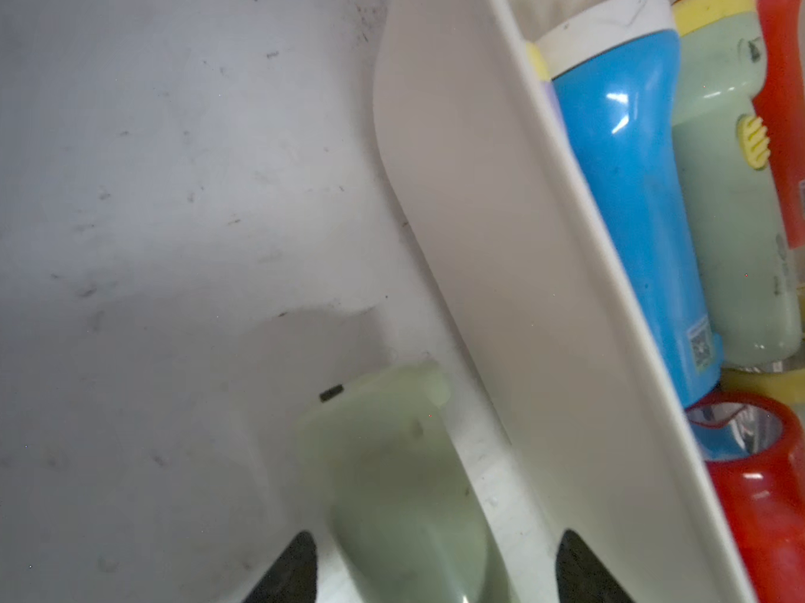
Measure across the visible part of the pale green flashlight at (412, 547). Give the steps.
Actual size ≈ 3.4 cm
Endpoints: (349, 573), (485, 519)
Size in pixels = √((485 - 349)² + (573 - 519)²) = 146 px
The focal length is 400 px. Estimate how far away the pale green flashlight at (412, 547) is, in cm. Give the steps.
Depth = focal length · actual size / size in pixels = 400 · 3.4 / 146 = 9.3 cm
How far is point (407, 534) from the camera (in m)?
0.087
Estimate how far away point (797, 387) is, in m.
0.141
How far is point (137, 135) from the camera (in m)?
0.103
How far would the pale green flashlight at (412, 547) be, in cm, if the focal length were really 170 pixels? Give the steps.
Depth = focal length · actual size / size in pixels = 170 · 3.4 / 146 = 4.0 cm
